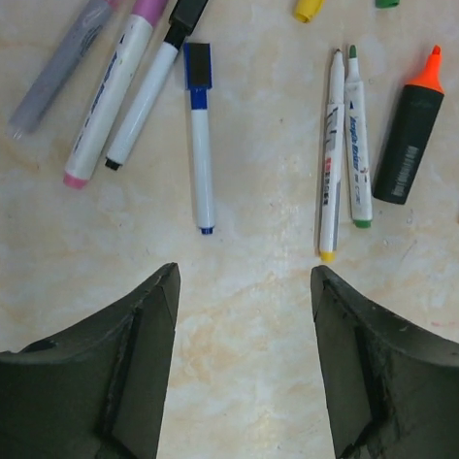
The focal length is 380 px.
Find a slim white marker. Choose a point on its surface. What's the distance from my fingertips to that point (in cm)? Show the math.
Where the fingertips would meet: pixel (247, 275), depth ≈ 14.9 cm
Slim white marker: pixel (359, 167), depth ≈ 23.7 cm
Ahead = object depth − fingertip depth = 23.7 − 14.9 = 8.8 cm
Right of the fingertips ≈ 7.1 cm
Down from the fingertips ≈ -5.6 cm
Straight-line distance = √(ahead² + right² + down²) = √(8.8² + 7.1² + (-5.6)²) = 12.6 cm
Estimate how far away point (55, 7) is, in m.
0.182
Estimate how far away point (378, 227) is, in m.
0.264
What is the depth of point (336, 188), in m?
0.236
